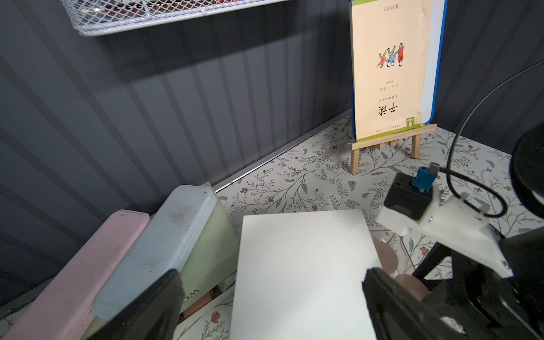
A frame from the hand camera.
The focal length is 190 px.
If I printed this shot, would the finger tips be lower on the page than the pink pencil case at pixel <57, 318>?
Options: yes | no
no
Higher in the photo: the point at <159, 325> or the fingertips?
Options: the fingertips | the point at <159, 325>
the fingertips
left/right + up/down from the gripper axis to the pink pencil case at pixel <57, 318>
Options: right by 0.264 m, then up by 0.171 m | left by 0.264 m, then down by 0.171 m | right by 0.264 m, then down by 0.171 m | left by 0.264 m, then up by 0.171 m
left by 0.264 m, then down by 0.171 m
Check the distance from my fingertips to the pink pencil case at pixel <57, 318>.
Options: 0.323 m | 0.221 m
0.323 m
